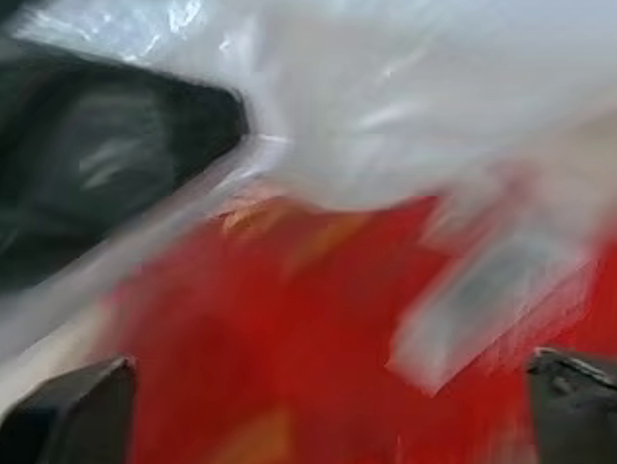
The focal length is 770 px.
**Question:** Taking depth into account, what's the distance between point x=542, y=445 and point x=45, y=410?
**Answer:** approx. 61 mm

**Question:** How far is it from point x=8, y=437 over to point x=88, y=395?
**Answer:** approx. 10 mm

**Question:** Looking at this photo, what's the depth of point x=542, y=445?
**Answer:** approx. 96 mm

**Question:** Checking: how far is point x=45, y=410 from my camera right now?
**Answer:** approx. 72 mm

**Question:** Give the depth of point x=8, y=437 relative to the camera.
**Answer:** approx. 69 mm

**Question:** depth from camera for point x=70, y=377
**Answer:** approx. 84 mm

